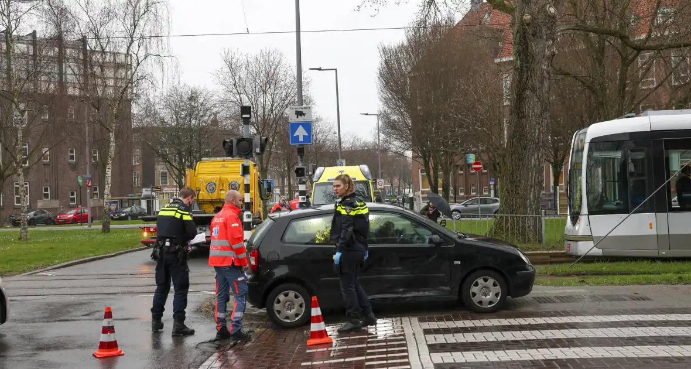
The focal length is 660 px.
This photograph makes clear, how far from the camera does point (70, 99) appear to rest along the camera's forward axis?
31.5 m

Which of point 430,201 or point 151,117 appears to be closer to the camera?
point 430,201

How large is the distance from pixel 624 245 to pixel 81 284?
37.1ft

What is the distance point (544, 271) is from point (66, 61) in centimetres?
2348

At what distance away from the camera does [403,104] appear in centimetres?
4088

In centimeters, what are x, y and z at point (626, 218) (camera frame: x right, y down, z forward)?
(570, 69, 1348)

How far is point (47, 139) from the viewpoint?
31047mm

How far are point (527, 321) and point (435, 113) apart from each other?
3103cm

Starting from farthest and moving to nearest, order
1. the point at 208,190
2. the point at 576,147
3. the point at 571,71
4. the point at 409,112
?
1. the point at 409,112
2. the point at 571,71
3. the point at 208,190
4. the point at 576,147

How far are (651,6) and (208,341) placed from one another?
19402 mm

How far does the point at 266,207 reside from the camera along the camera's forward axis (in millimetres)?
36375

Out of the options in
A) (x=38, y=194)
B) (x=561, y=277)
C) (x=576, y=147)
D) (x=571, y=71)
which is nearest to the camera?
(x=561, y=277)

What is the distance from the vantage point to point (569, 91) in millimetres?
31000

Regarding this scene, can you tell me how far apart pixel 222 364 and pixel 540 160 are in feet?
36.3

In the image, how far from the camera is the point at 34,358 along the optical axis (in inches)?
286

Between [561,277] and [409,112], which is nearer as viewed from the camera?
[561,277]

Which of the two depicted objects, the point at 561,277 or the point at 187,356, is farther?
the point at 561,277

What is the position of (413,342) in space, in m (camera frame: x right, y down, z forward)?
(0.72, 1.68, 7.05)

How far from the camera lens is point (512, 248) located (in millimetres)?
8789

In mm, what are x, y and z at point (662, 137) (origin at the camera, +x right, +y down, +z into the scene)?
(6477, -965, 13602)

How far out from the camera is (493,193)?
54562mm

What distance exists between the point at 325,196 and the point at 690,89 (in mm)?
13880

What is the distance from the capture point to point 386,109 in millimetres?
43312
